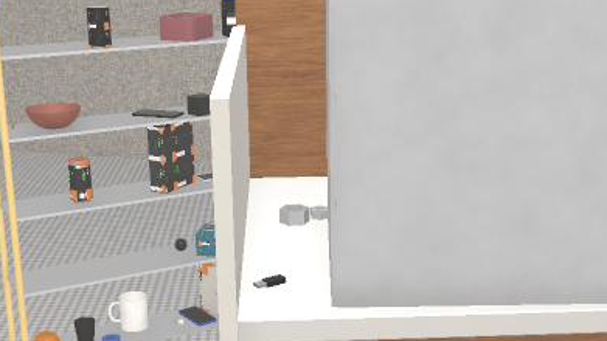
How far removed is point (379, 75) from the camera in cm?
109.3

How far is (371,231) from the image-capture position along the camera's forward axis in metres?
1.139

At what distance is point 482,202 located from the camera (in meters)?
1.129

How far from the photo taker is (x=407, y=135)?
1110 mm

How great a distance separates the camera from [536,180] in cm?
112.1

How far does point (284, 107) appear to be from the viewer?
181.0 centimetres

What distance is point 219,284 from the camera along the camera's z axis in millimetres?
1112

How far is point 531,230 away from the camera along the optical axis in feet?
3.728
